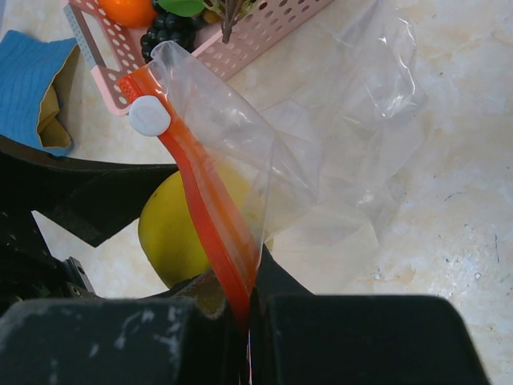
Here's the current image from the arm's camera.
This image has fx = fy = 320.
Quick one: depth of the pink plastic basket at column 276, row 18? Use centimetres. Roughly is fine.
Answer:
It's about 29 cm away.
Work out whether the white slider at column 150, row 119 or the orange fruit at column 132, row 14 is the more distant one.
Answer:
It would be the orange fruit.
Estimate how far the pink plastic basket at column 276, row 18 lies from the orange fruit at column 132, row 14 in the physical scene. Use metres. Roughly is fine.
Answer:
That's roughly 0.17 m.
